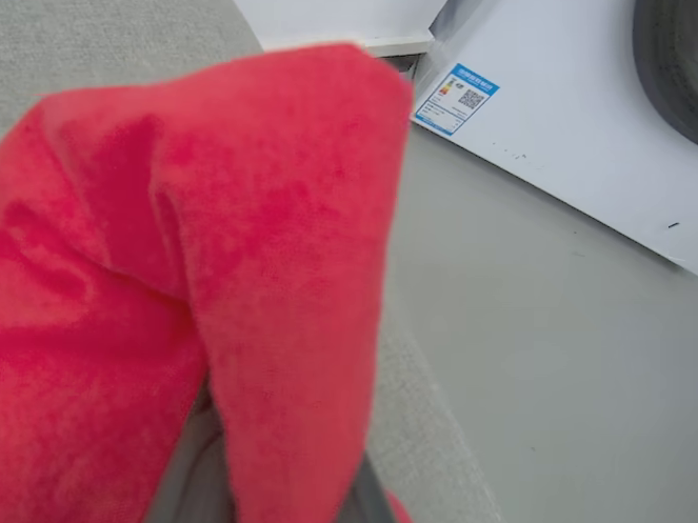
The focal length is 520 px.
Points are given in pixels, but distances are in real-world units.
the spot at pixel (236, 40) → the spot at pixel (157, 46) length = 4.3cm
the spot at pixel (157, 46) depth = 24.3cm
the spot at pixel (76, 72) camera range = 21.5cm
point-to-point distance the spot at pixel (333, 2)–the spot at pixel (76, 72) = 51.9cm
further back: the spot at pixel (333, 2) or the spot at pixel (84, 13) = the spot at pixel (333, 2)
